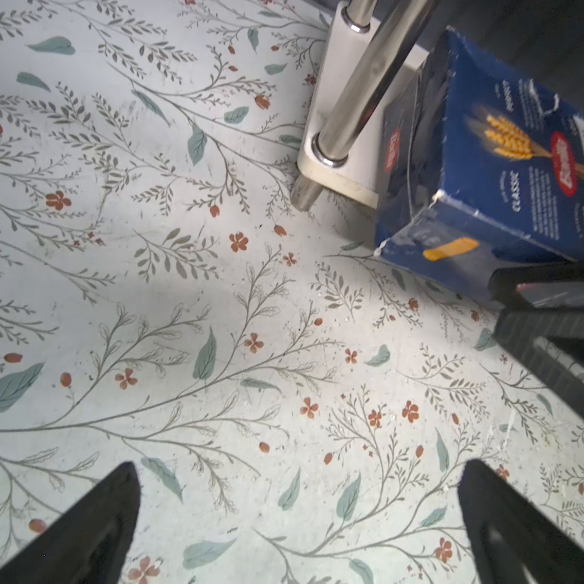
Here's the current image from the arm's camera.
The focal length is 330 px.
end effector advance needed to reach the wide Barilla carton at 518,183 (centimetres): 14.5
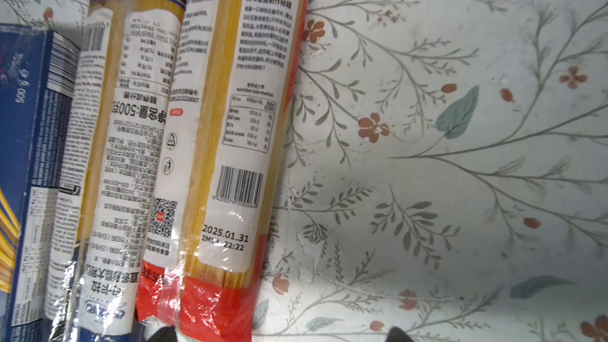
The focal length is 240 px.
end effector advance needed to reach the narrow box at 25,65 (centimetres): 13.8
